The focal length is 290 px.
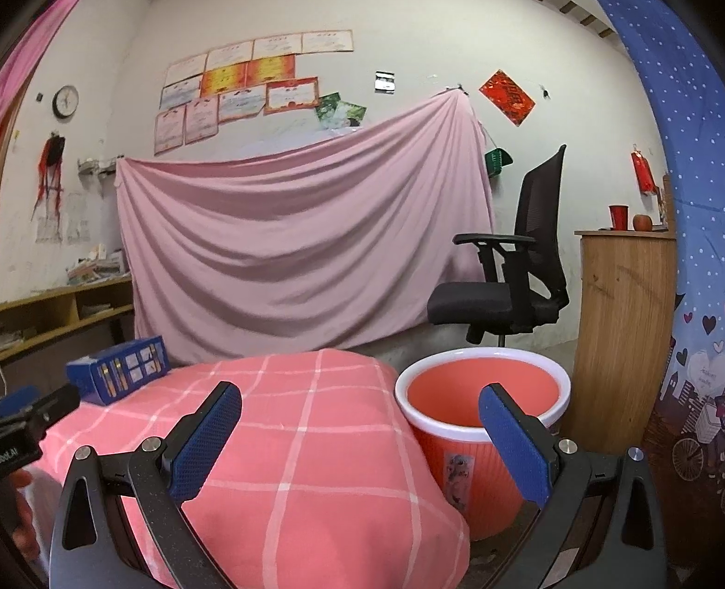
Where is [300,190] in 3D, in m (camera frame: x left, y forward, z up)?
(0.271, 1.172, 0.456)

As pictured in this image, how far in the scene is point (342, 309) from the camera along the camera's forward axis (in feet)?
4.078

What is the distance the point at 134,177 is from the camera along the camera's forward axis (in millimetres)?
1005

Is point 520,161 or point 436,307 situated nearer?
point 436,307

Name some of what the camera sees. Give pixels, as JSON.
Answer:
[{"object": "wooden cabinet", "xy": [626, 326]}]

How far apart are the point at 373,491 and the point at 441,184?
50.73 inches

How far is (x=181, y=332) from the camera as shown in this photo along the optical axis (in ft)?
3.700

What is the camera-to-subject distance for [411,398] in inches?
16.64

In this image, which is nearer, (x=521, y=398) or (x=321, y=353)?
(x=521, y=398)

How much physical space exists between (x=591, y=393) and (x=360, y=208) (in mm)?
1140

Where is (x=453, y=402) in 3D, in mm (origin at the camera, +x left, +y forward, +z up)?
(-176, 500, -206)

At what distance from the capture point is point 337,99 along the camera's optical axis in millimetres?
1174

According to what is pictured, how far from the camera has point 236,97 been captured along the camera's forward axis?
1.108m

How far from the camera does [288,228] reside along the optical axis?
1.192 meters

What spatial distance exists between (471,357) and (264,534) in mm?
463

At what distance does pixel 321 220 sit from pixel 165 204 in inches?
30.51

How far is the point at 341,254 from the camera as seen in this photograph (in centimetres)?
123.1
